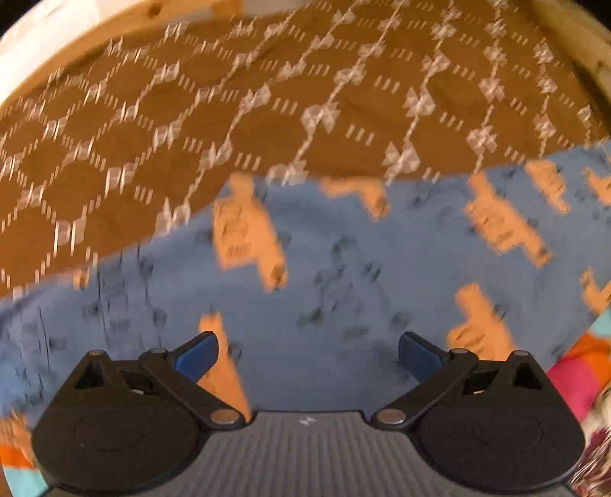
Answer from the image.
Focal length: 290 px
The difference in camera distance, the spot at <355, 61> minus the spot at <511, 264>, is 0.084 m.
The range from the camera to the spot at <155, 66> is 0.262 m.
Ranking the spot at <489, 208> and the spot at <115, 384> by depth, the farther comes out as the spot at <489, 208>.
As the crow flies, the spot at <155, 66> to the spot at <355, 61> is 0.253 m.
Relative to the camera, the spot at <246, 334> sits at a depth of 0.169 m.
